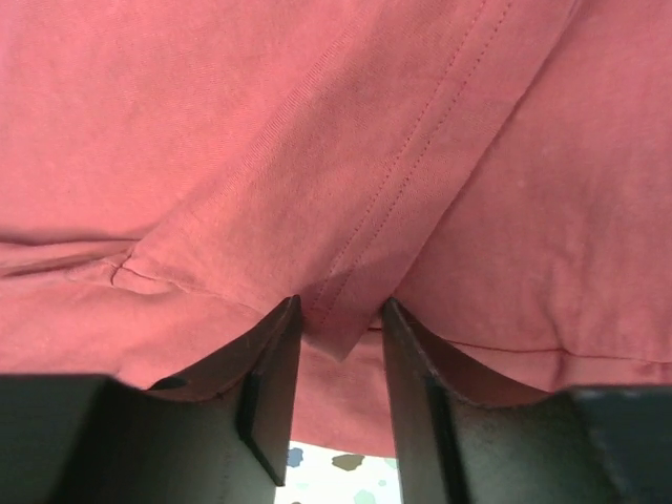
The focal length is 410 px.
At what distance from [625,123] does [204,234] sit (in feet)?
0.475

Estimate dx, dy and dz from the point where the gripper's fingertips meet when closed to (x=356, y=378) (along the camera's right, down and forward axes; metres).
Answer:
(0.006, 0.031, 0.021)

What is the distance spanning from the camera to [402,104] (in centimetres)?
12.7

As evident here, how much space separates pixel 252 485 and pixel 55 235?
0.182 m

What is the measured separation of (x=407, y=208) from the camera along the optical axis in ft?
0.448

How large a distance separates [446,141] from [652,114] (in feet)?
0.176

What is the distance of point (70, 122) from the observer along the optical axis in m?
0.170

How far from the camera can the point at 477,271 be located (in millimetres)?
141

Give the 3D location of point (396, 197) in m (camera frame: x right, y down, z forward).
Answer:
(0.017, -0.020, 0.136)

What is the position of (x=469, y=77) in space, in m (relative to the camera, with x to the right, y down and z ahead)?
(0.036, -0.052, 0.118)

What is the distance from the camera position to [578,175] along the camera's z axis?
0.120 meters

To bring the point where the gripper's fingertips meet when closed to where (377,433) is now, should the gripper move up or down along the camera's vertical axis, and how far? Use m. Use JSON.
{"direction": "down", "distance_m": 0.055}

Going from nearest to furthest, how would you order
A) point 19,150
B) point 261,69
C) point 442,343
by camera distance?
1. point 442,343
2. point 261,69
3. point 19,150

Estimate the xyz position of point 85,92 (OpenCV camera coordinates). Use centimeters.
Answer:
(-10.3, -6.6, 16.2)

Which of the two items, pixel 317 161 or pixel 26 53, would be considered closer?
pixel 317 161

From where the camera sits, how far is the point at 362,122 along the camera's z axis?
0.132m

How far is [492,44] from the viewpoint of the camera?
0.371 ft

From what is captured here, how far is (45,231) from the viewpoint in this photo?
19.9cm

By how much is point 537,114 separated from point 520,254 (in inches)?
1.73

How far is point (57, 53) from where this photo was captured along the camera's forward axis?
0.159 meters

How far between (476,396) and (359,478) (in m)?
0.166

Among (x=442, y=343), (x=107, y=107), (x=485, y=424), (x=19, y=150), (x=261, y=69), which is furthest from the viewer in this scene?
(x=19, y=150)

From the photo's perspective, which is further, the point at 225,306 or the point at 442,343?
the point at 225,306

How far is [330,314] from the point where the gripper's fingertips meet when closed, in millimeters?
8

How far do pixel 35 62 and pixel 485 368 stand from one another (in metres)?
0.199

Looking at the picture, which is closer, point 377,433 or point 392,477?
point 377,433

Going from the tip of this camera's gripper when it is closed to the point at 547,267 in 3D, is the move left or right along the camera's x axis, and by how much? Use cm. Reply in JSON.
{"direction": "right", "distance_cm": 6.8}
